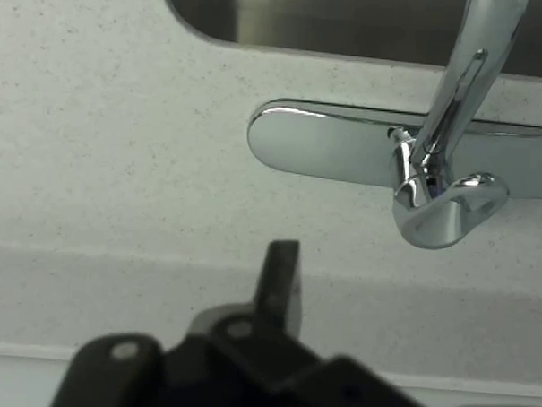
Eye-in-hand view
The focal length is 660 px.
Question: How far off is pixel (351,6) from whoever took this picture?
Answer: Its depth is about 0.565 metres.

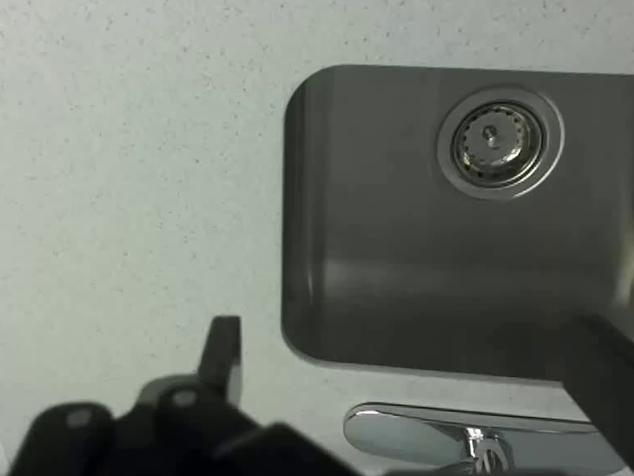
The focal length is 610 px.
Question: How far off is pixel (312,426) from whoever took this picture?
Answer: Its depth is about 0.577 metres.

